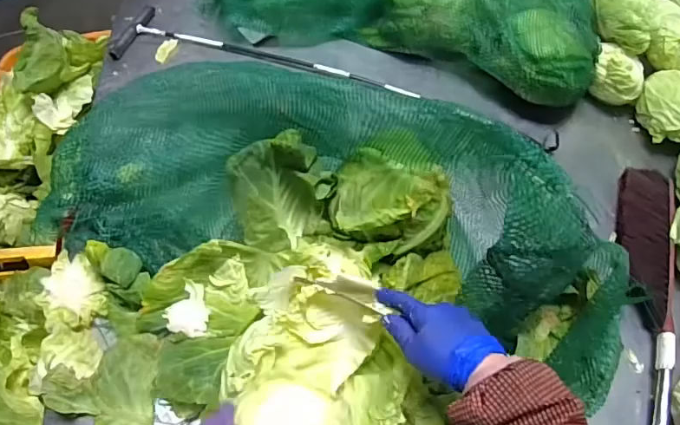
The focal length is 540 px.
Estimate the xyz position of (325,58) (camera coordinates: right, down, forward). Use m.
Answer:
(-0.017, -0.250, 0.843)

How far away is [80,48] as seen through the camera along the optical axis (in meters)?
0.887

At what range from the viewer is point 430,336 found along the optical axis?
17.55 inches

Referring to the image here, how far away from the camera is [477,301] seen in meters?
0.481

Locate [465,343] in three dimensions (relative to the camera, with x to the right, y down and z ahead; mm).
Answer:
(107, 105, 426)

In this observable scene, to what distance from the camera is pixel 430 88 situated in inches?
32.63

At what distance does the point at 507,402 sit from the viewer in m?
0.377

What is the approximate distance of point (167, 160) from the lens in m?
0.628

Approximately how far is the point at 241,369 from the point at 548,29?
0.618 m

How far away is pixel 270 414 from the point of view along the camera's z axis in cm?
42.6

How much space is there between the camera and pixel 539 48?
2.320 ft

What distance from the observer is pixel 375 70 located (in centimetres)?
83.1

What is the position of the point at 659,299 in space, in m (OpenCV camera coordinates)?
(0.442, 0.098, 0.631)
